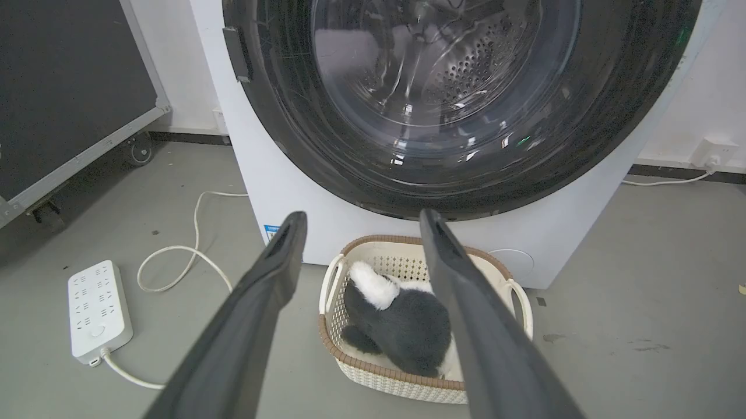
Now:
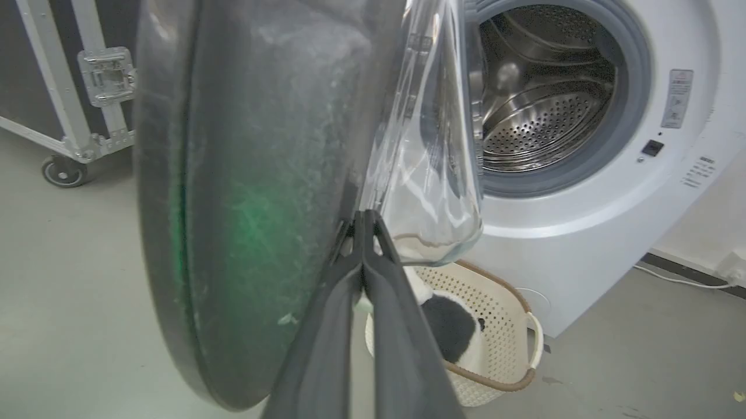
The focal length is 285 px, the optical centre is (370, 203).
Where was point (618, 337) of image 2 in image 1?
[612, 265]
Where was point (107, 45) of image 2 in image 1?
out of view
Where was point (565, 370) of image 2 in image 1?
[565, 320]
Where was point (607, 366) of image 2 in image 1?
[607, 301]
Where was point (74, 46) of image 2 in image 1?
out of view
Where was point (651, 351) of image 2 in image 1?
[648, 270]
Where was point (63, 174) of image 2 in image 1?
out of view
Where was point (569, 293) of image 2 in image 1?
[550, 242]
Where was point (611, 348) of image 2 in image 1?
[607, 279]
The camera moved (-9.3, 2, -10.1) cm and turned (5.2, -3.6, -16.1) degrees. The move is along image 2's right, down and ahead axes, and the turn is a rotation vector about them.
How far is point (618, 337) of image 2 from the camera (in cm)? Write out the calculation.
In image 1: (612, 265)
Lens distortion: too large to triangulate
Depth ≈ 70.8 cm
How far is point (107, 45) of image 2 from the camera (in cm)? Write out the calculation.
In image 1: out of view, so can't triangulate
Depth ≈ 63.5 cm
